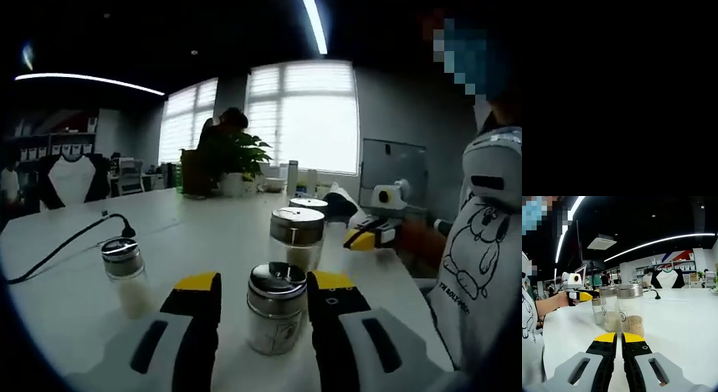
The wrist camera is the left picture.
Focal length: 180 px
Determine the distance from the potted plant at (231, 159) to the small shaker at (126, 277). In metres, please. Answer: 0.842
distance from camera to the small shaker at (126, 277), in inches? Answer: 4.6
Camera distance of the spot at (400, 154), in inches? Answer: 63.2
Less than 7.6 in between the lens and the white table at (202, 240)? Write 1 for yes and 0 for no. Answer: 0
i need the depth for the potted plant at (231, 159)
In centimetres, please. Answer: 91.4
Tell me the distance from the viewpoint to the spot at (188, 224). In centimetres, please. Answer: 47.4
